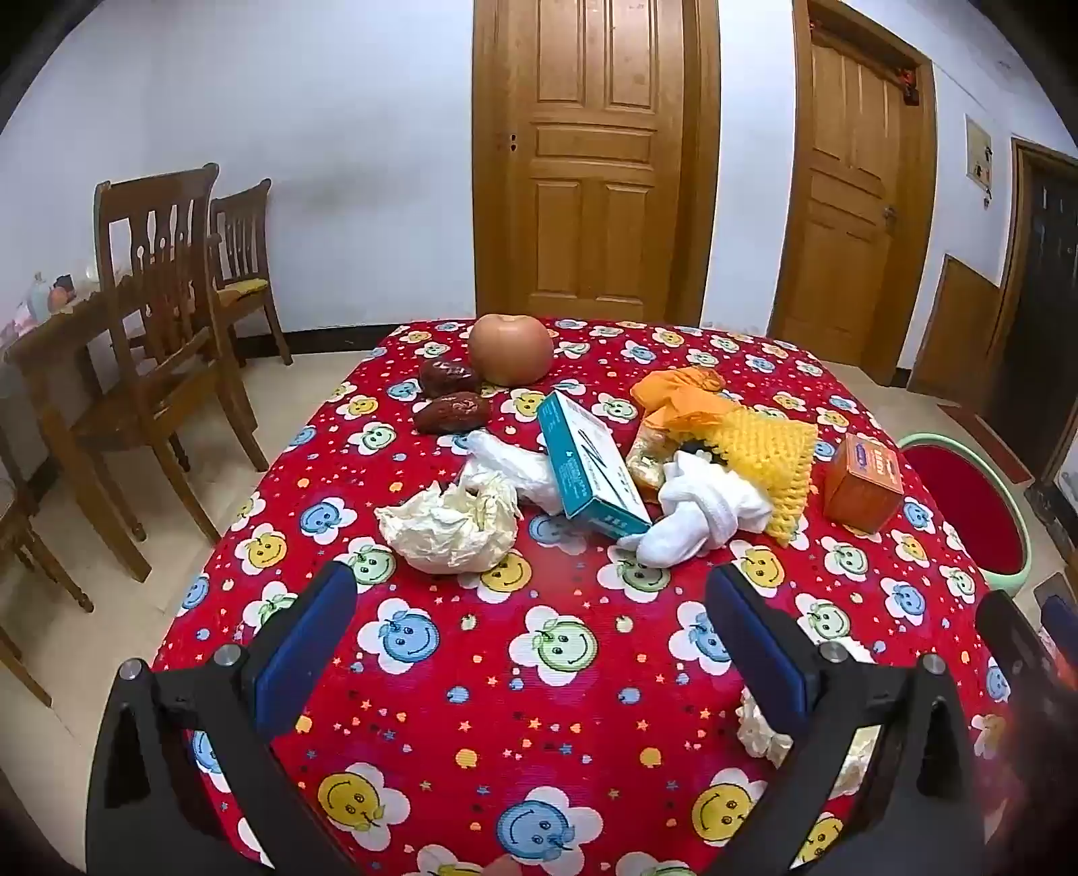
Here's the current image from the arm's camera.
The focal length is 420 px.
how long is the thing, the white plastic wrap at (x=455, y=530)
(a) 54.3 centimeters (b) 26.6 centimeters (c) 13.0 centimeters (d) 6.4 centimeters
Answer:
(d)
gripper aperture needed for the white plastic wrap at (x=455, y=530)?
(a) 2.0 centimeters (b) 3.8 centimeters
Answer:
(b)
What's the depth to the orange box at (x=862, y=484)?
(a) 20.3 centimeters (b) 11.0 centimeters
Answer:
(a)
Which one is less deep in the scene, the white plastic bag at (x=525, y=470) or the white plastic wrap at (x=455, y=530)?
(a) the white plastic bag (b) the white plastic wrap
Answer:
(b)
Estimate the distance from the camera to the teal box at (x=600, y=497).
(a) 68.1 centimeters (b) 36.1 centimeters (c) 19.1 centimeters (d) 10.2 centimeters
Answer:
(c)
